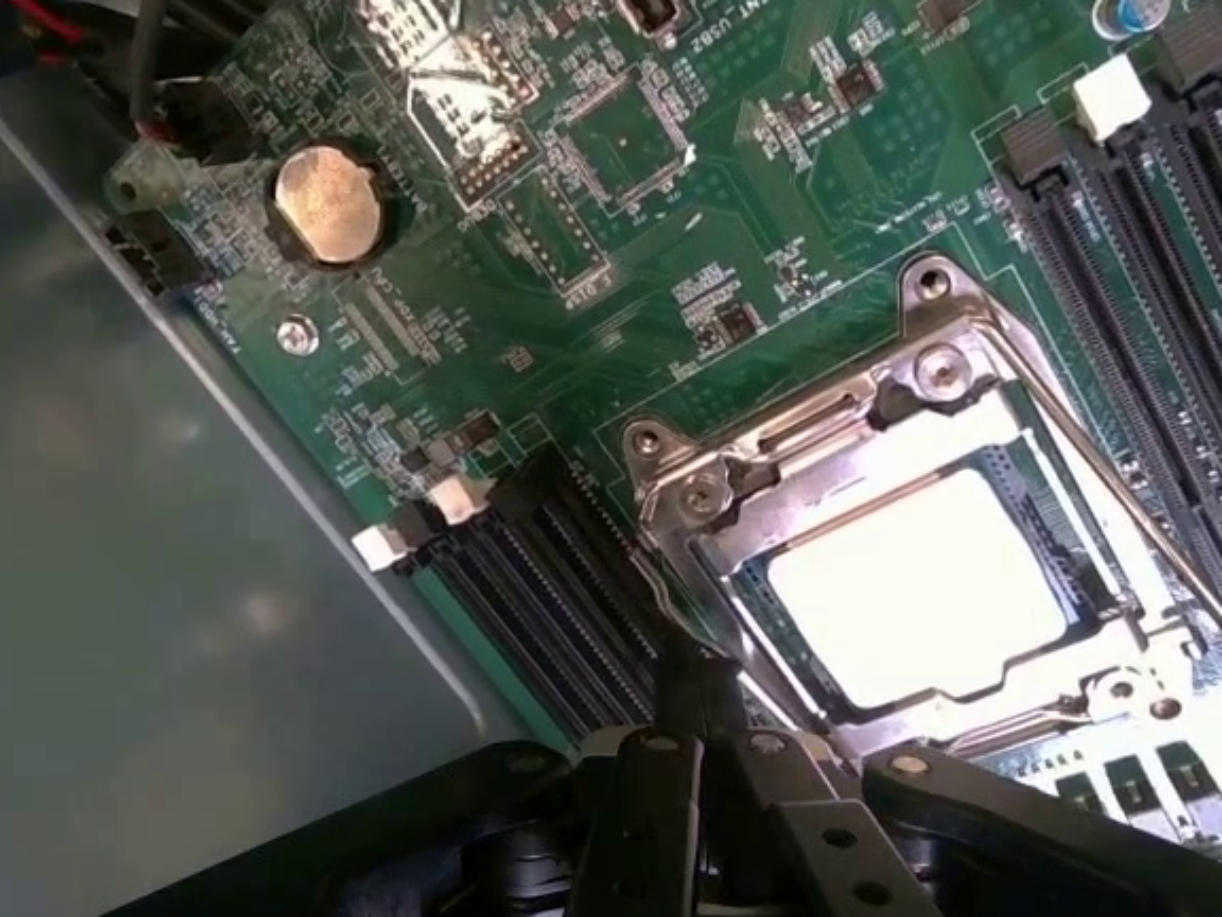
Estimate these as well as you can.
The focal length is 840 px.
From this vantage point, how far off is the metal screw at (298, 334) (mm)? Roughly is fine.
About 159mm

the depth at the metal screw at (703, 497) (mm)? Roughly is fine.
About 151mm

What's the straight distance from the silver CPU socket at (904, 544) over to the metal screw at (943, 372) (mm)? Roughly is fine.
About 31mm

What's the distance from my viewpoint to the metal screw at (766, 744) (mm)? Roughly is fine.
About 111mm

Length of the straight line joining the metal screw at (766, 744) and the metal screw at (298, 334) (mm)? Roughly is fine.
About 112mm

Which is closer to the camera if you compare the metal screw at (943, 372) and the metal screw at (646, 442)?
The metal screw at (943, 372)

